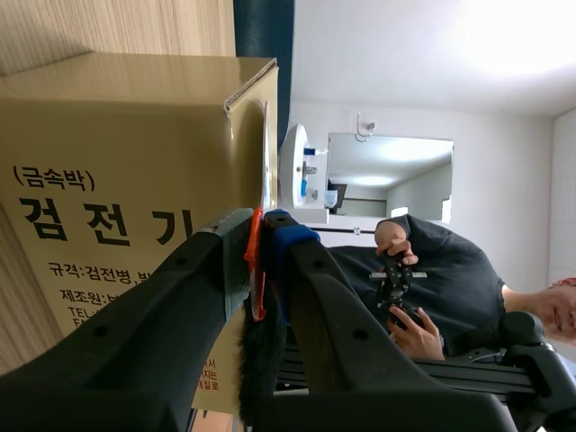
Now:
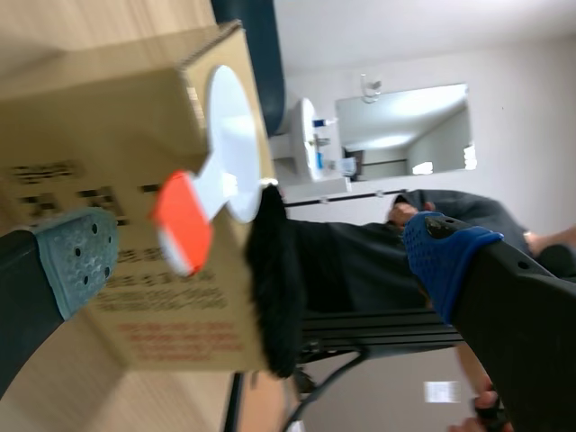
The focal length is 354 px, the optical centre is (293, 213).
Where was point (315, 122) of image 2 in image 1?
[306, 150]
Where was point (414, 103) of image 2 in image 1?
[402, 150]
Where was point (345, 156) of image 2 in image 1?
[328, 187]
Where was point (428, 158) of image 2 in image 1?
[407, 204]
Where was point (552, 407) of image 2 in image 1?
on the gripper
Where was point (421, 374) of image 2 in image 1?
hidden
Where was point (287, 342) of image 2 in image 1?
[265, 389]
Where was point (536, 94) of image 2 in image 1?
[515, 163]
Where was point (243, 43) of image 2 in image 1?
[275, 82]
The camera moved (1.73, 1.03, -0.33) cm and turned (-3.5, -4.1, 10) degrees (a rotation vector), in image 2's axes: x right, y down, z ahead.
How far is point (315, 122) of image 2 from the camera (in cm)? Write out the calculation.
In image 1: (306, 150)
Lens distortion: small
Corrected for the turn = (306, 150) rotated by (3.5, 4.1, -10) degrees = (318, 124)
Disparity in x = 318 − 315 = 3 px, too small to triangulate
Depth ≈ 246.8 cm
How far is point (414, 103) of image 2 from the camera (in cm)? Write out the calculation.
In image 1: (402, 150)
Lens distortion: small
Corrected for the turn = (402, 150) rotated by (3.5, 4.1, -10) degrees = (417, 105)
Disparity in x = 417 − 414 = 3 px, too small to triangulate
Depth ≈ 252.9 cm
